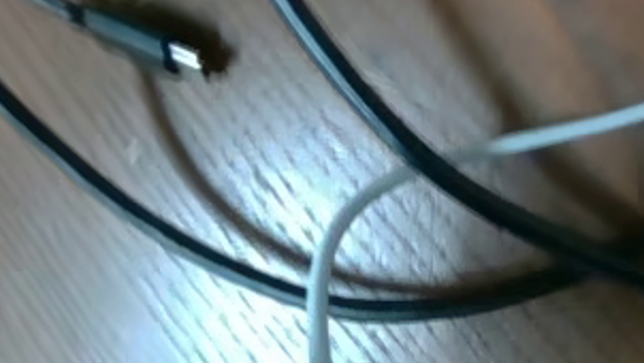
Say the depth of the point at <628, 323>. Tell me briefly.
11.9 centimeters.

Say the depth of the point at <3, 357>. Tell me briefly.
18.9 centimeters.

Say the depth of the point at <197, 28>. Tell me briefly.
15.0 centimeters.

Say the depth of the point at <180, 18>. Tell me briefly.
15.1 centimeters.

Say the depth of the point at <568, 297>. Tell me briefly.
12.3 centimeters.

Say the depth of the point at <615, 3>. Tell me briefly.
11.5 centimeters.

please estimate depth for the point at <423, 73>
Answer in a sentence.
It's roughly 13.0 centimeters from the lens.

